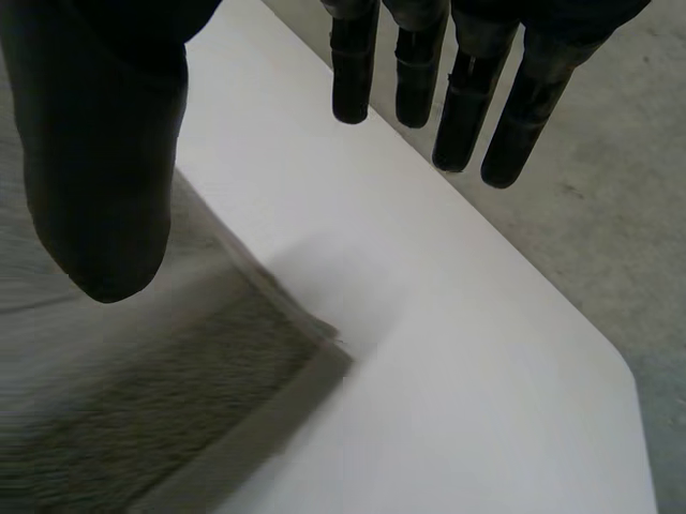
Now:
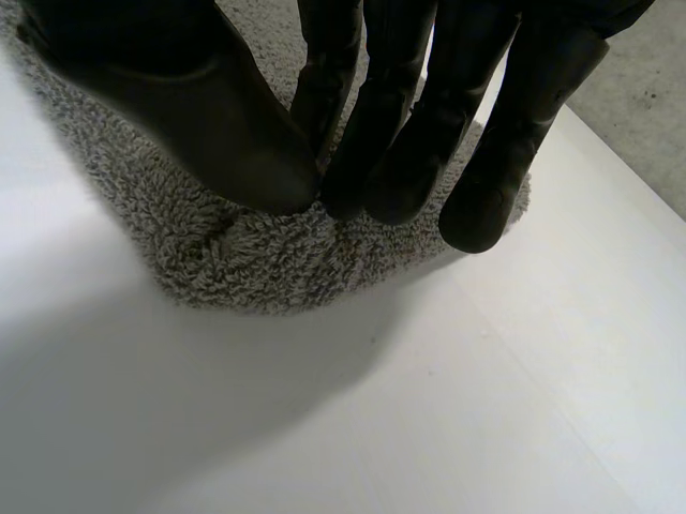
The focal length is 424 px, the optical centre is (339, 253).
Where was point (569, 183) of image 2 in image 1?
[349, 197]
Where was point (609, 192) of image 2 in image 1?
[399, 200]
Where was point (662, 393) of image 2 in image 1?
[410, 399]
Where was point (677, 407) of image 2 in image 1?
[424, 410]
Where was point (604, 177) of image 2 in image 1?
[397, 185]
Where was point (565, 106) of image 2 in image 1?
[376, 116]
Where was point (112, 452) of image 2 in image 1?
out of view
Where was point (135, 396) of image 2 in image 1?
out of view
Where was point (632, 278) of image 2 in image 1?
[402, 287]
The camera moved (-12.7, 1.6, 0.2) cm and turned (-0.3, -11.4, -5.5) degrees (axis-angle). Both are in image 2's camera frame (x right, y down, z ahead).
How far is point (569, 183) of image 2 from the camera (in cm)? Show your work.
Same point in image 1: (349, 197)
Lens distortion: small
Corrected for the turn = (349, 197) rotated by (0.3, 11.4, 5.5) degrees = (441, 199)
Shift in x = 441 − 569 = -128 px
Pixels from centre = 441 − 339 = 102 px
Depth = (focal length × move right − pixels from centre × move ahead) / shift = (424 × (-12.7) − 102 × 0.2) / (-128) = (-5384.8 − 20.4) / (-128) = -5405.2 / (-128) = 42.2 cm
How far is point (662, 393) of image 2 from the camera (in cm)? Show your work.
Same point in image 1: (410, 399)
Lens distortion: small
Corrected for the turn = (410, 399) rotated by (0.3, 11.4, 5.5) degrees = (485, 415)
Shift in x = 485 − 662 = -177 px
Pixels from centre = 485 − 339 = 146 px
Depth = (focal length × move right − pixels from centre × move ahead) / shift = (424 × (-12.7) − 146 × 0.2) / (-177) = (-5384.8 − 29.2) / (-177) = -5414 / (-177) = 30.6 cm
